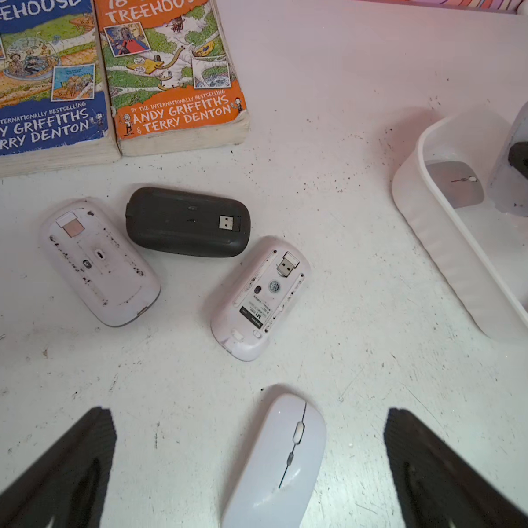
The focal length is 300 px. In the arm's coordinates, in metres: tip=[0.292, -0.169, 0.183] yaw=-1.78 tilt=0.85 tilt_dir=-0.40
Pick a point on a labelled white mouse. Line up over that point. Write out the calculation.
Labelled white mouse: at (258, 298)
Spot straight below the gripper: (215, 395)
Offset right in the image ≈ 0.031 m
Offset up in the image ≈ 0.075 m
Image right, in the arm's axes = (cos(yaw), sin(yaw)) = (cos(-1.78), sin(-1.78)) = (-0.208, -0.978)
Image up, in the arm's axes = (-sin(yaw), cos(yaw)) = (0.978, -0.208)
Move = offset right · image right + offset up · image up = 0.031 · (-0.208, -0.978) + 0.075 · (0.978, -0.208) = (0.067, -0.046) m
Goal = tip + move = (0.292, -0.169) + (0.067, -0.046) = (0.359, -0.215) m
Distance to move = √(0.067² + (-0.046)²) = 0.081 m
Lined up to begin with (within 0.02 m)? 0.081 ≥ 0.02, so no
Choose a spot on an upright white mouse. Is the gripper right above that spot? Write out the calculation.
Upright white mouse: at (278, 462)
Spot straight below the gripper: (215, 395)
Offset right in the image ≈ 0.048 m
Offset up in the image ≈ -0.044 m
Image right, in the arm's axes = (cos(yaw), sin(yaw)) = (cos(-1.78), sin(-1.78)) = (-0.208, -0.978)
Image up, in the arm's axes = (-sin(yaw), cos(yaw)) = (0.978, -0.208)
Move = offset right · image right + offset up · image up = 0.048 · (-0.208, -0.978) + (-0.044) · (0.978, -0.208) = (-0.053, -0.038) m
Goal = tip + move = (0.292, -0.169) + (-0.053, -0.038) = (0.239, -0.207) m
Distance to move = √((-0.053)² + (-0.038)²) = 0.065 m
Lined up (within 0.02 m)? 0.065 ≥ 0.02, so no
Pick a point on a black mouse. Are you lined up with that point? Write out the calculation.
Black mouse: at (187, 222)
Spot straight below the gripper: (215, 395)
Offset right in the image ≈ -0.035 m
Offset up in the image ≈ 0.136 m
Image right, in the arm's axes = (cos(yaw), sin(yaw)) = (cos(-1.78), sin(-1.78)) = (-0.208, -0.978)
Image up, in the arm's axes = (-sin(yaw), cos(yaw)) = (0.978, -0.208)
Move = offset right · image right + offset up · image up = -0.035 · (-0.208, -0.978) + 0.136 · (0.978, -0.208) = (0.140, 0.006) m
Goal = tip + move = (0.292, -0.169) + (0.140, 0.006) = (0.432, -0.163) m
Distance to move = √(0.140² + 0.006²) = 0.140 m
Lined up (within 0.02 m)? 0.140 ≥ 0.02, so no
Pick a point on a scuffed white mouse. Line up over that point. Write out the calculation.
Scuffed white mouse: at (100, 260)
Spot straight below the gripper: (215, 395)
Offset right in the image ≈ -0.101 m
Offset up in the image ≈ 0.097 m
Image right, in the arm's axes = (cos(yaw), sin(yaw)) = (cos(-1.78), sin(-1.78)) = (-0.208, -0.978)
Image up, in the arm's axes = (-sin(yaw), cos(yaw)) = (0.978, -0.208)
Move = offset right · image right + offset up · image up = -0.101 · (-0.208, -0.978) + 0.097 · (0.978, -0.208) = (0.116, 0.079) m
Goal = tip + move = (0.292, -0.169) + (0.116, 0.079) = (0.408, -0.090) m
Distance to move = √(0.116² + 0.079²) = 0.140 m
Lined up to begin with (within 0.02 m)? 0.140 ≥ 0.02, so no
